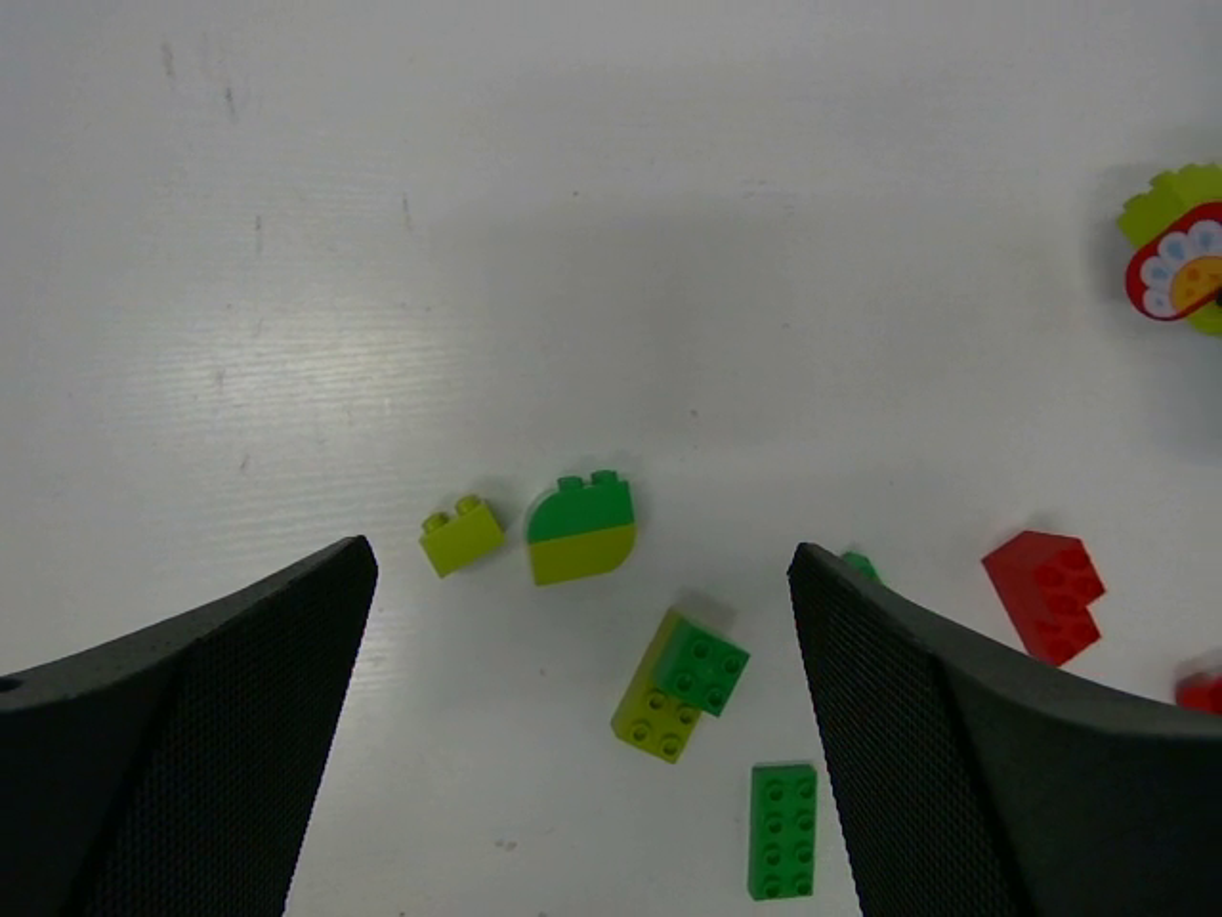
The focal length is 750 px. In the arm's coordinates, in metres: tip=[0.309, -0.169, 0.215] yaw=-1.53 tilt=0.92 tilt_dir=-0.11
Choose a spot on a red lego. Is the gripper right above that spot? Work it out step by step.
Red lego: pixel (1045, 581)
Where the gripper would land: (514, 511)
Gap right in the picture ≈ 0.252 m
Gap up in the picture ≈ -0.032 m
Picture right, in the arm's axes = (cos(yaw), sin(yaw)) = (cos(-1.53), sin(-1.53)) = (0.041, -0.999)
Picture up, in the arm's axes = (-sin(yaw), cos(yaw)) = (0.999, 0.041)
Move = gap right · picture right + gap up · picture up = 0.252 · (0.041, -0.999) + (-0.032) · (0.999, 0.041) = (-0.022, -0.253) m
Target = tip + move = (0.309, -0.169) + (-0.022, -0.253) = (0.287, -0.422) m
Length of the move = √((-0.022)² + (-0.253)²) = 0.254 m
Lined up (within 0.02 m)? 0.254 ≥ 0.02, so no
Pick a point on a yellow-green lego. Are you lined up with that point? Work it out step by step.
Yellow-green lego: pixel (455, 543)
Where the gripper would land: (514, 511)
Gap right in the picture ≈ -0.027 m
Gap up in the picture ≈ -0.012 m
Picture right, in the arm's axes = (cos(yaw), sin(yaw)) = (cos(-1.53), sin(-1.53)) = (0.041, -0.999)
Picture up, in the arm's axes = (-sin(yaw), cos(yaw)) = (0.999, 0.041)
Move = gap right · picture right + gap up · picture up = -0.027 · (0.041, -0.999) + (-0.012) · (0.999, 0.041) = (-0.013, 0.026) m
Target = tip + move = (0.309, -0.169) + (-0.013, 0.026) = (0.296, -0.143) m
Length of the move = √((-0.013)² + 0.026²) = 0.029 m
Lined up (within 0.02 m)? 0.029 ≥ 0.02, so no
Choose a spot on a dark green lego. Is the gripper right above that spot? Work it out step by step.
Dark green lego: pixel (783, 788)
Where the gripper would land: (514, 511)
Gap right in the picture ≈ 0.132 m
Gap up in the picture ≈ -0.135 m
Picture right, in the arm's axes = (cos(yaw), sin(yaw)) = (cos(-1.53), sin(-1.53)) = (0.041, -0.999)
Picture up, in the arm's axes = (-sin(yaw), cos(yaw)) = (0.999, 0.041)
Move = gap right · picture right + gap up · picture up = 0.132 · (0.041, -0.999) + (-0.135) · (0.999, 0.041) = (-0.129, -0.137) m
Target = tip + move = (0.309, -0.169) + (-0.129, -0.137) = (0.180, -0.306) m
Length of the move = √((-0.129)² + (-0.137)²) = 0.188 m
Lined up (within 0.02 m)? 0.188 ≥ 0.02, so no
